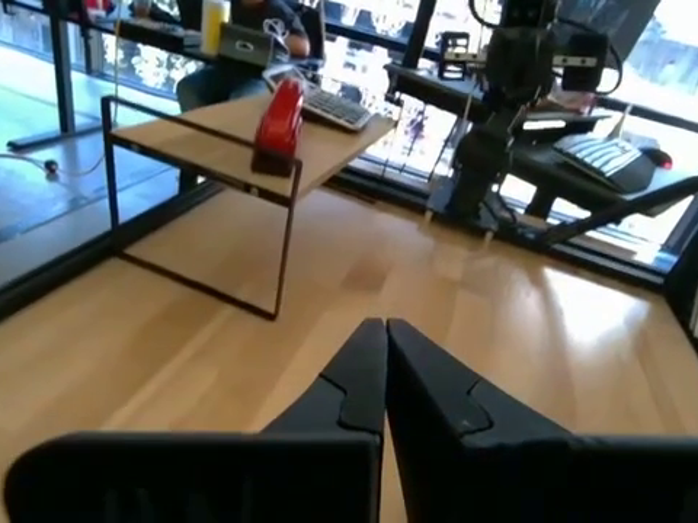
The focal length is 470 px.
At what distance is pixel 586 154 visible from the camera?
3.450ft

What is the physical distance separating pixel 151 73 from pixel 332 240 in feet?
9.499

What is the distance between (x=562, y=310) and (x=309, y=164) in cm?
40.6

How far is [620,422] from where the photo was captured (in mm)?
478

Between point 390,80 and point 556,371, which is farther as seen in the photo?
point 390,80

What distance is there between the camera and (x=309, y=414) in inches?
2.52

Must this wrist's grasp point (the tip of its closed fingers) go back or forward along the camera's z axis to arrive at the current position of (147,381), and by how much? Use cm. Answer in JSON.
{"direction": "forward", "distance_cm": 27.4}

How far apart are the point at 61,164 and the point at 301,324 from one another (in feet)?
7.617

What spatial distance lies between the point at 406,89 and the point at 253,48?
3.107 feet

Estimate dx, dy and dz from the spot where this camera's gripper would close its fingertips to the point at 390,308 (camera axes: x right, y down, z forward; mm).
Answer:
(41, 36, 446)

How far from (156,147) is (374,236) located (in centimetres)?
35.7

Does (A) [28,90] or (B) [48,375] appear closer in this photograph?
(B) [48,375]

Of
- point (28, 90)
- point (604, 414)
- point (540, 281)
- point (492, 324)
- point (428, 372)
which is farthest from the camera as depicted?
point (28, 90)

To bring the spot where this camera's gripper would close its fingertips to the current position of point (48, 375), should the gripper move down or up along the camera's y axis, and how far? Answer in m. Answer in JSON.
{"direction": "down", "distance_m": 0.070}

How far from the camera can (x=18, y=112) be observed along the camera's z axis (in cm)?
266.5

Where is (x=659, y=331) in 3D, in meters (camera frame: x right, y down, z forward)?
(0.432, 0.098, 0.659)

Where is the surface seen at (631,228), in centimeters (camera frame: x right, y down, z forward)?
(53.1, -6.1, 89.1)

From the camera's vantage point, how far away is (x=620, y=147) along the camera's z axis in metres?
1.237

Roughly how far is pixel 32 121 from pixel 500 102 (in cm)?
283.8

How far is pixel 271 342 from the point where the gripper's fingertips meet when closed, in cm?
36.4

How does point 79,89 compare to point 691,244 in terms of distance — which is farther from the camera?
point 79,89

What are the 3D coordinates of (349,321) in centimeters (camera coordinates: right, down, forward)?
(0.0, 6.6, 51.6)

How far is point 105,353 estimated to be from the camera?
39.6cm

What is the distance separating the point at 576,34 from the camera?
549mm

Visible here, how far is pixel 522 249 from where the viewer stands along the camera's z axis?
2.594 ft

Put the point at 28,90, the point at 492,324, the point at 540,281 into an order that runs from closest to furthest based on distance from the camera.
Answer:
the point at 492,324
the point at 540,281
the point at 28,90

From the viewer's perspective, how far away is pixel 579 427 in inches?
18.01
